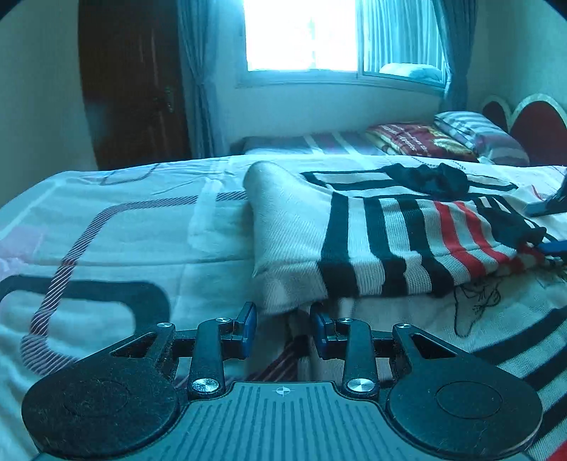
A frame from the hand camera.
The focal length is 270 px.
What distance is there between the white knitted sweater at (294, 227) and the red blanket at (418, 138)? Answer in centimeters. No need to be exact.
Around 139 cm, point to point.
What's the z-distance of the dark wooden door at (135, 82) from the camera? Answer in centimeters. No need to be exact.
Looks like 135 cm.
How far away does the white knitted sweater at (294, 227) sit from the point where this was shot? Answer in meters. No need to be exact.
About 0.17 m from the camera.
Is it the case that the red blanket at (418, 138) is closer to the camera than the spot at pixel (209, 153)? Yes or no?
yes
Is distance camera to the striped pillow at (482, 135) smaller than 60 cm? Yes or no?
no
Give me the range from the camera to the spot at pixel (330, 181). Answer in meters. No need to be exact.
I'd say 0.30 m.
